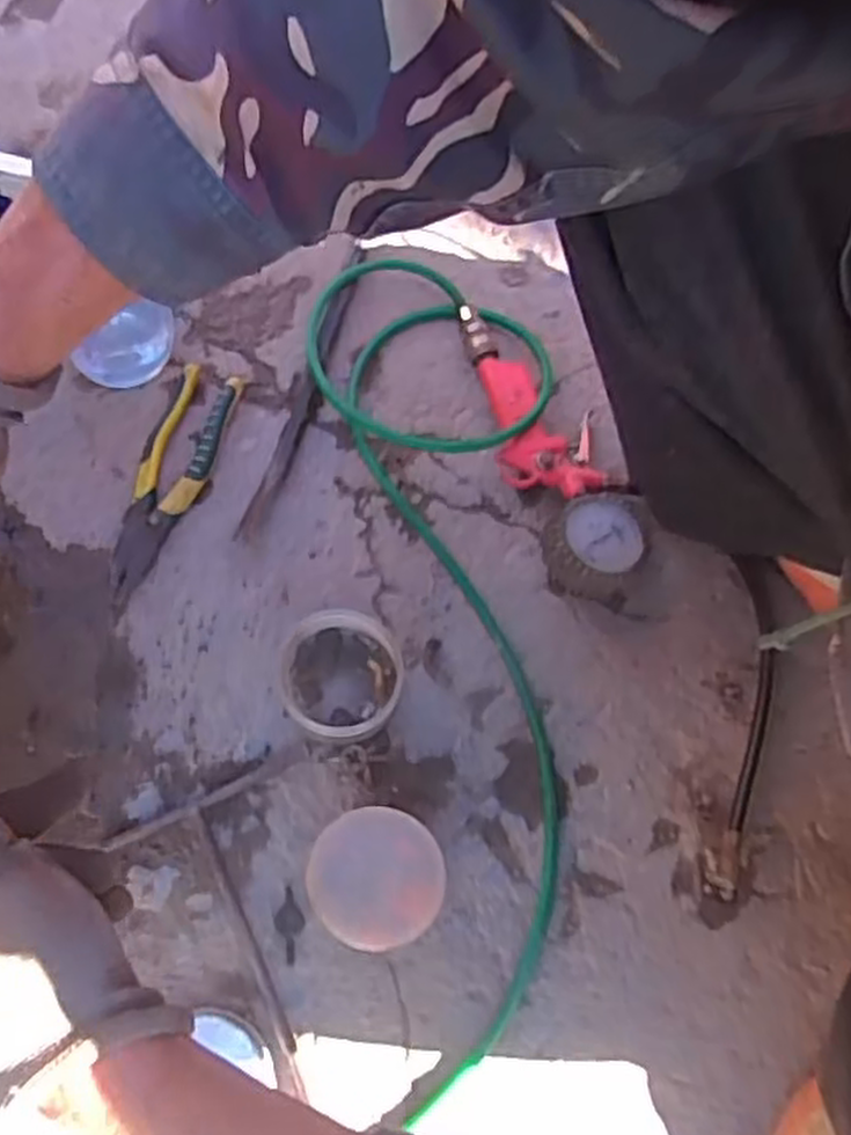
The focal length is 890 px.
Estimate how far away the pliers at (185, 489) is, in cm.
66.4
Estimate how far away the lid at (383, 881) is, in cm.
54.1
